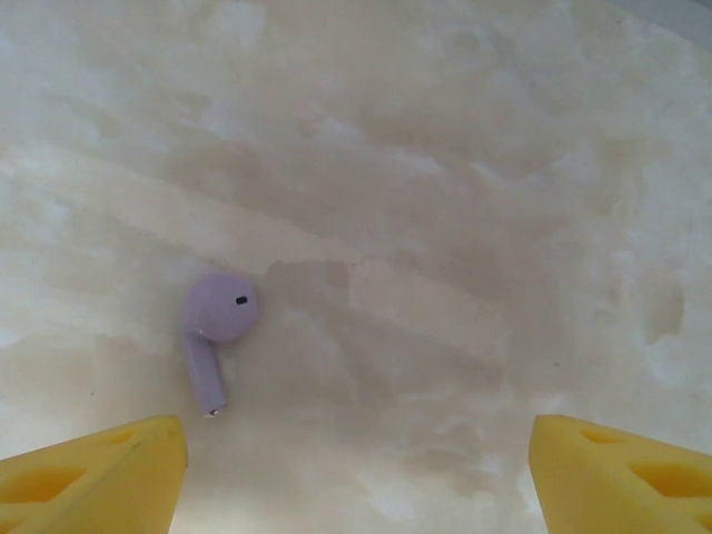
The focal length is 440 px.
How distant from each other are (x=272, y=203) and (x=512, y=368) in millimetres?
77

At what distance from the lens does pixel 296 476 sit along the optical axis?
0.351 ft

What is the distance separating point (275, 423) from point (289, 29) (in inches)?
4.00

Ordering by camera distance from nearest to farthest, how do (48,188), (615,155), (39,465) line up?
1. (39,465)
2. (48,188)
3. (615,155)

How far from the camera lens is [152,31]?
10.9 centimetres

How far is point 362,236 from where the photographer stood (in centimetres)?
11.4

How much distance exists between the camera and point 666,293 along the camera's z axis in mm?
126

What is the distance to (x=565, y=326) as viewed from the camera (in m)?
0.12

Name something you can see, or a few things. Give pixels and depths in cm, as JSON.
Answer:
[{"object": "purple earbud", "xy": [217, 323], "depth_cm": 10.6}]

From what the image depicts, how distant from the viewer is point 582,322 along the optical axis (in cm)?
12.1

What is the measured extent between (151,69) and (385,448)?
4.42 inches

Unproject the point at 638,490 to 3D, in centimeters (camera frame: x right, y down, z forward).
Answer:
(4.0, 3.1, 6.2)

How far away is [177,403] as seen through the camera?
0.341ft

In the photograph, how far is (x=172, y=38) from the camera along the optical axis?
0.361 ft

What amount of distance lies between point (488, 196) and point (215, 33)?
8.4cm

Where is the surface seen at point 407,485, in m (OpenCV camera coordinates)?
(0.013, 0.054, 0.111)

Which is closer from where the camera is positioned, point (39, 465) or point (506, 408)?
point (39, 465)

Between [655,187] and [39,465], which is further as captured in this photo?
[655,187]
